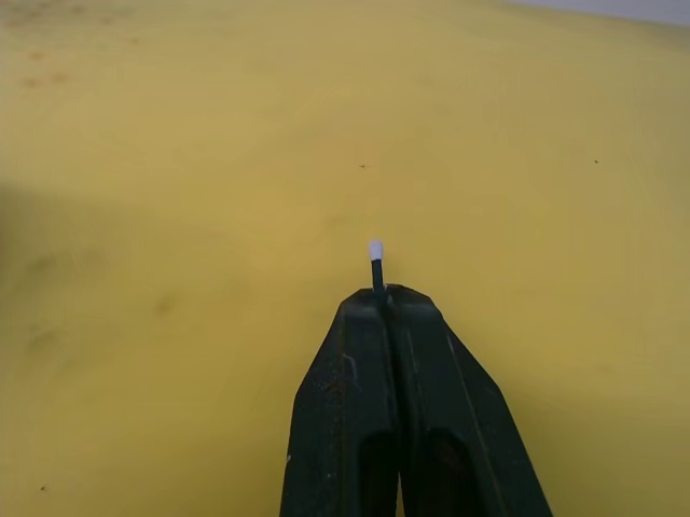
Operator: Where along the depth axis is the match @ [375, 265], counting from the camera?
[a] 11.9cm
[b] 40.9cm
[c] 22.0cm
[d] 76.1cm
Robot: [a] 11.9cm
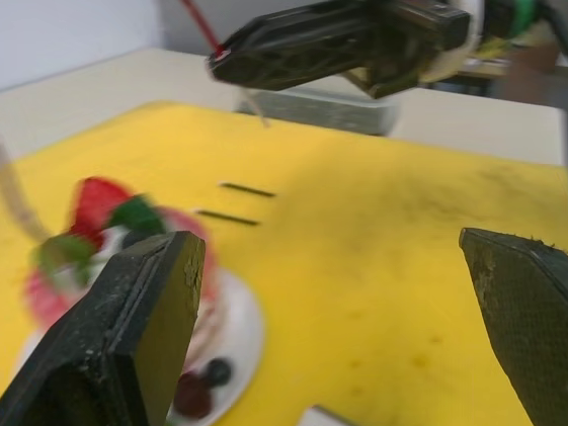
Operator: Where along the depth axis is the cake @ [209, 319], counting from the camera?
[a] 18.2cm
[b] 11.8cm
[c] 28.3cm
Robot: [a] 18.2cm
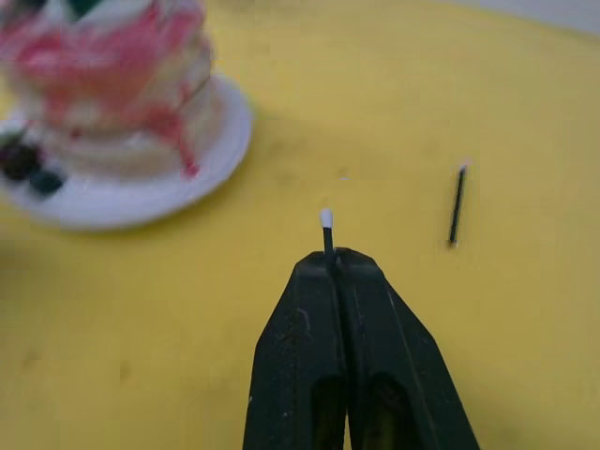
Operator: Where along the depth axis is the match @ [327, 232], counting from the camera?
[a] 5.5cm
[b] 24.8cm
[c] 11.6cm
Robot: [c] 11.6cm
